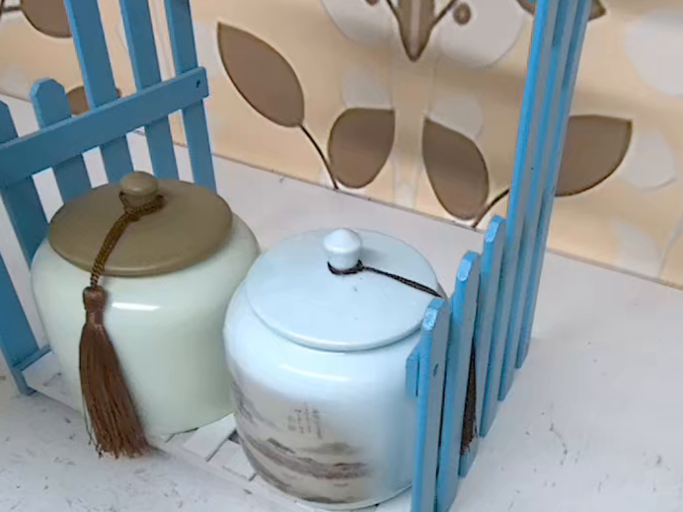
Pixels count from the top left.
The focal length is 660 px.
The camera is separated from the white-blue canister at pixel column 326, row 376 by 309 mm.
The point at column 421, row 95 has a depth from the camera of 652 mm.
The distance between the lens and the point at column 143, row 232 is 394 mm.
The image puts the cream canister at pixel column 145, row 315 at a depth of 376 mm.
The distance from the white-blue canister at pixel column 326, row 376 to the cream canister at pixel column 145, row 315 is 119 mm.
Taking depth into account, the point at column 143, row 232 and the point at column 265, row 117 are 371 mm apart.
